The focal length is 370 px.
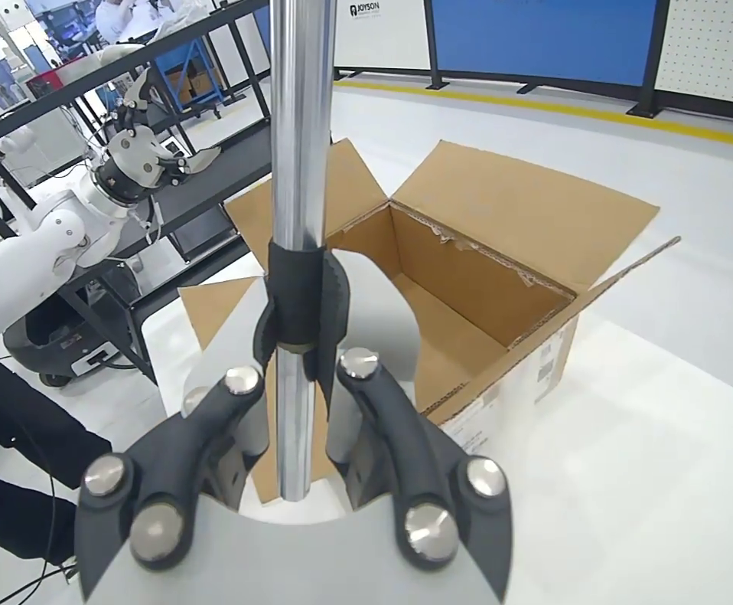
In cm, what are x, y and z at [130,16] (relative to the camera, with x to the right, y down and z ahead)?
(-237.5, -287.4, 310.0)

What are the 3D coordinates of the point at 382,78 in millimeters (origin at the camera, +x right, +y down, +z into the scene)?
(155, -1939, 3120)

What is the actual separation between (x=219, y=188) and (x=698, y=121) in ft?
7.41

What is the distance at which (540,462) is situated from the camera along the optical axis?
451 mm

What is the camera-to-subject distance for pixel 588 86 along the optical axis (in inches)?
80.97

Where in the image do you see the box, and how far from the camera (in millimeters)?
(481, 287), 504 millimeters

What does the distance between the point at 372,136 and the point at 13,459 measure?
2.56 meters

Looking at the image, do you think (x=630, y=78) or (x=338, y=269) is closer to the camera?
(x=338, y=269)

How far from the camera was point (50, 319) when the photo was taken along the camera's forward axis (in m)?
1.39

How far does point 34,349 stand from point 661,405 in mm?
1853

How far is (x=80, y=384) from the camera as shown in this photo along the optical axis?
1.58 meters

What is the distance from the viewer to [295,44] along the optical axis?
78 mm

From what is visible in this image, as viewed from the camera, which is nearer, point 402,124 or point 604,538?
point 604,538

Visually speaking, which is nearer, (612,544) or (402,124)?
(612,544)

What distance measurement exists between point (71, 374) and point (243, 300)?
6.123ft

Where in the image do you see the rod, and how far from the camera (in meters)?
(298, 89), 0.084 meters

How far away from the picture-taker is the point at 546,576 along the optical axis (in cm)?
38.7

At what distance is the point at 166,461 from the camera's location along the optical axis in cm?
6.5

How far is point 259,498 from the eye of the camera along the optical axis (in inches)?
18.89
